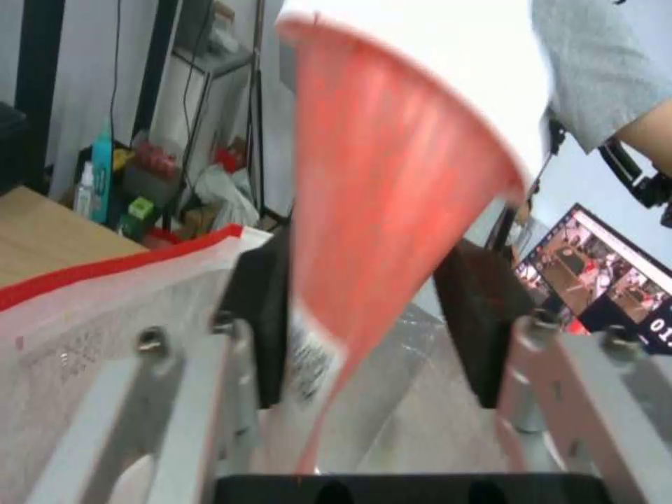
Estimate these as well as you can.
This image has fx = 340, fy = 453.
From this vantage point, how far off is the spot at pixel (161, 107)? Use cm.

143.7 cm

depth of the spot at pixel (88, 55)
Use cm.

83.2 cm

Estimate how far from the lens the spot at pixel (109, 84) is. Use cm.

95.4 cm

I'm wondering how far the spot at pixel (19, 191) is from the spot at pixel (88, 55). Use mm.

395 mm

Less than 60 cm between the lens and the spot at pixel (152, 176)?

no

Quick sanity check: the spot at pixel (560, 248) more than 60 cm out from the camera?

yes

